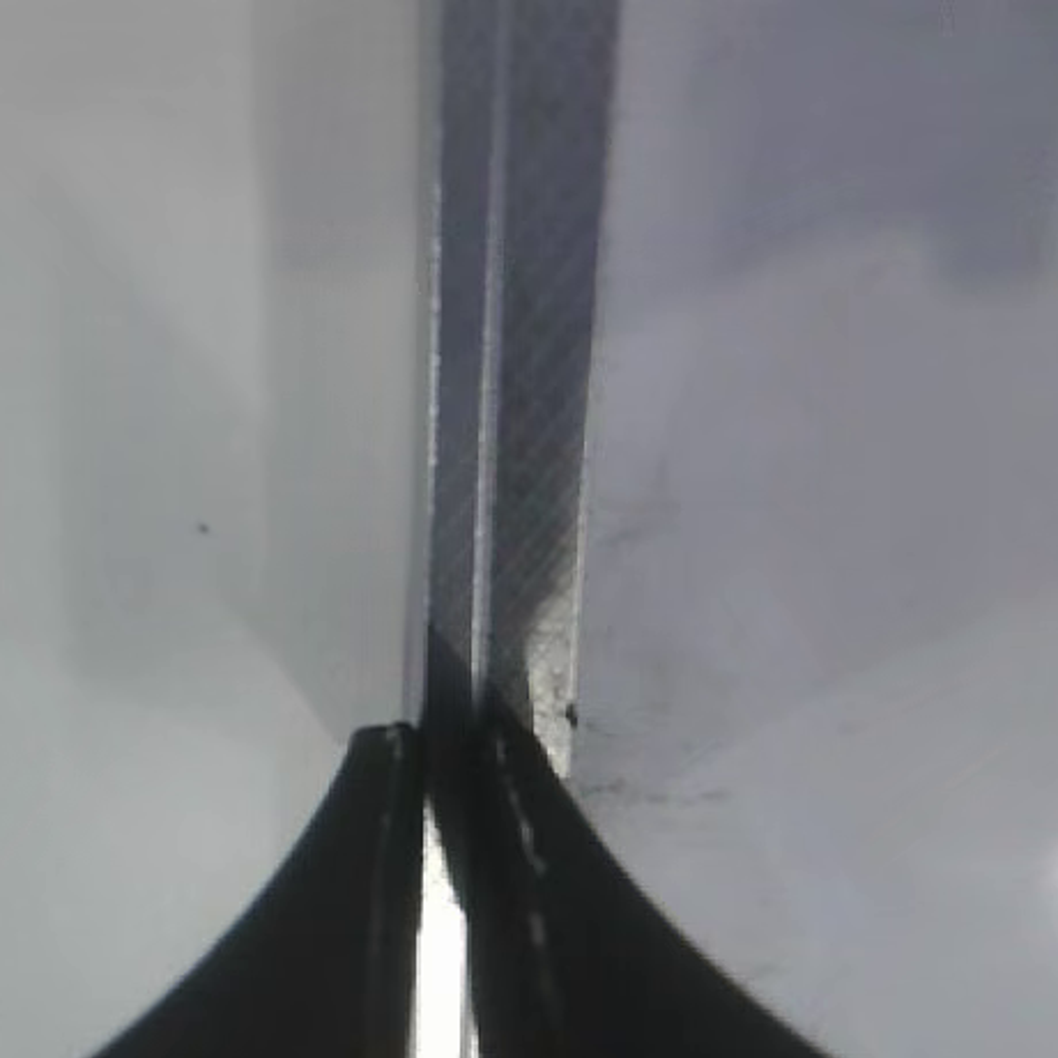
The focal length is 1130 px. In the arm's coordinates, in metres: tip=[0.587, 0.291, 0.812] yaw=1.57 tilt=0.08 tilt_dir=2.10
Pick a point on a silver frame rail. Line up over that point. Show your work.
Silver frame rail: pixel (527, 346)
Where the gripper would land: (443, 807)
Error right in the image ≈ 0.007 m
Error up in the image ≈ 0.052 m
Image right, in the arm's axes = (cos(yaw), sin(yaw)) = (cos(1.57), sin(1.57)) = (0.001, 1.000)
Image up, in the arm's axes = (-sin(yaw), cos(yaw)) = (-1.000, 0.001)
Move = error right × image right + error up × image up = 0.007 × (0.001, 1.000) + 0.052 × (-1.000, 0.001) = (-0.052, 0.007) m
New position = tip + move = (0.587, 0.291) + (-0.052, 0.007) = (0.535, 0.298) m
Length of the move = √((-0.052)² + 0.007²) = 0.052 m
Lined up before moving (within 0.02 m)? 0.052 ≥ 0.02, so no
